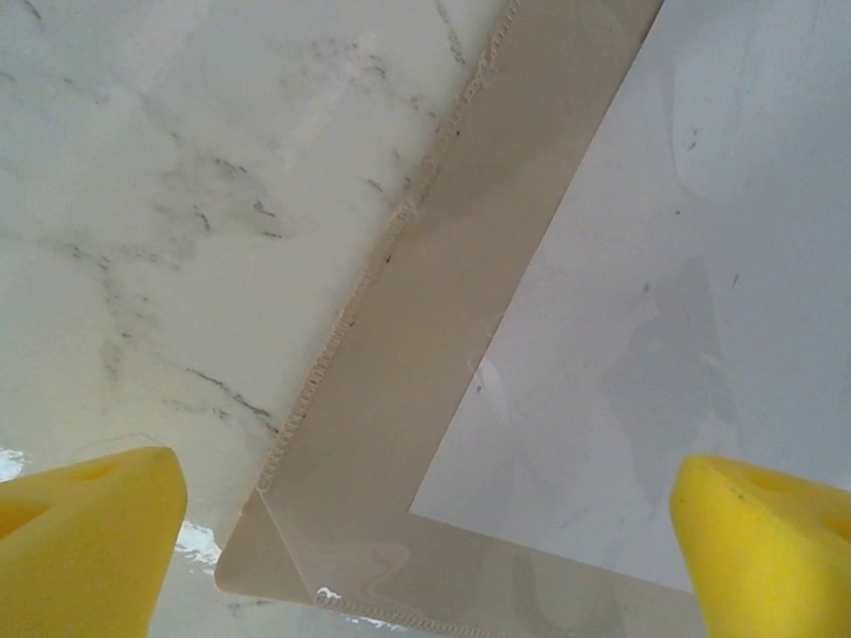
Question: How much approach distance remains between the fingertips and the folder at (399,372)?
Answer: around 35 millimetres

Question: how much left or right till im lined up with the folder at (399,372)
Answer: 7 millimetres to the left

